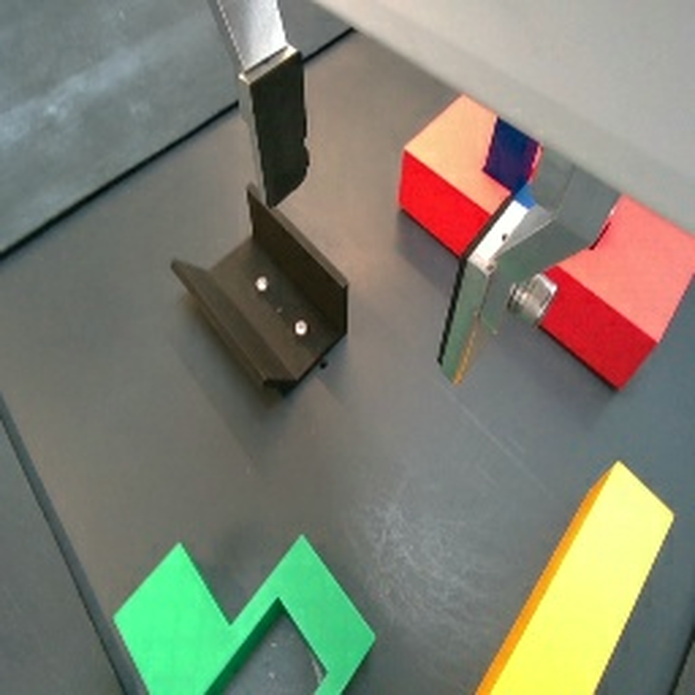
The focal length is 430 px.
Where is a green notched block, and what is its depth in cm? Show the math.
Location: (234, 625)
Edges: (115, 616), (359, 616)
Size in pixels = 359 - 115 = 244 px
Physical size ≈ 13.7 cm
Distance from the camera = focal length × physical size / size in pixels = 430 × 13.7 / 244 = 24.1 cm
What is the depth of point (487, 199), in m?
0.355
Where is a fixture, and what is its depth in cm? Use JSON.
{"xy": [267, 299], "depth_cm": 36.6}
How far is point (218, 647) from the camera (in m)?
0.230
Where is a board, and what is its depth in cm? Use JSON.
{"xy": [623, 286], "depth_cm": 31.3}
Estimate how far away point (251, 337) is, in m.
0.333
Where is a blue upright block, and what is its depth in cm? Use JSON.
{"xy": [509, 156], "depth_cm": 34.5}
